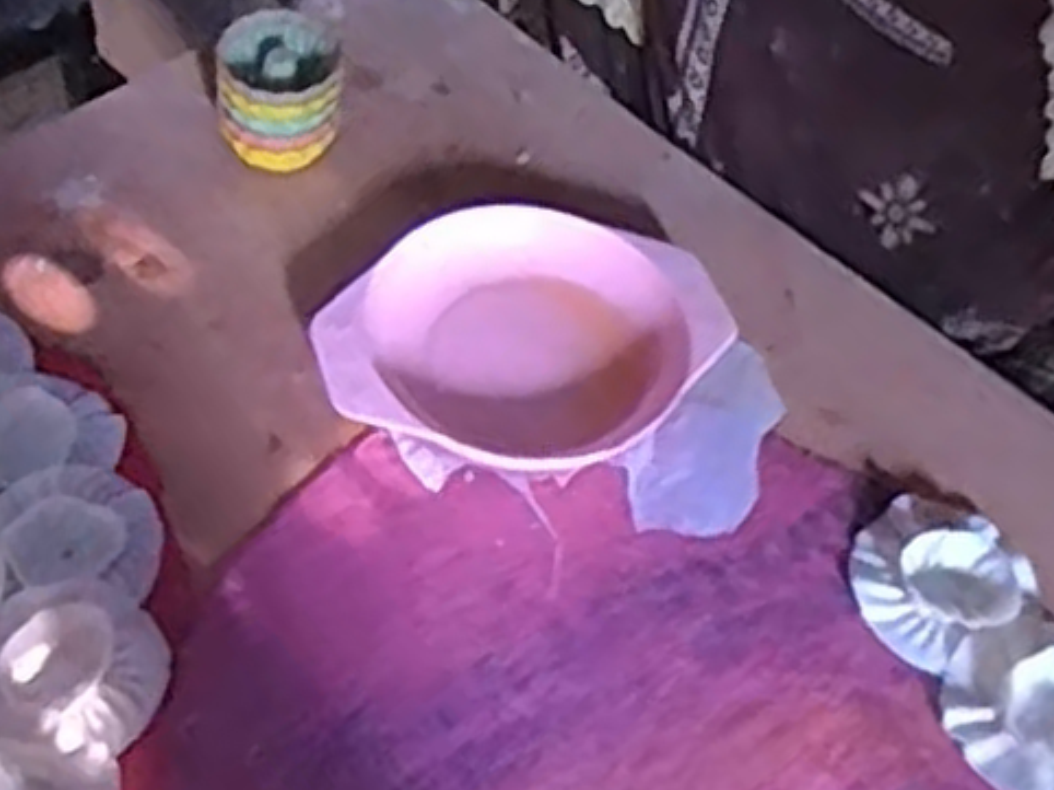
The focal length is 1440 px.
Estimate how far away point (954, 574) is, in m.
0.588
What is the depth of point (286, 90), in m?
0.711
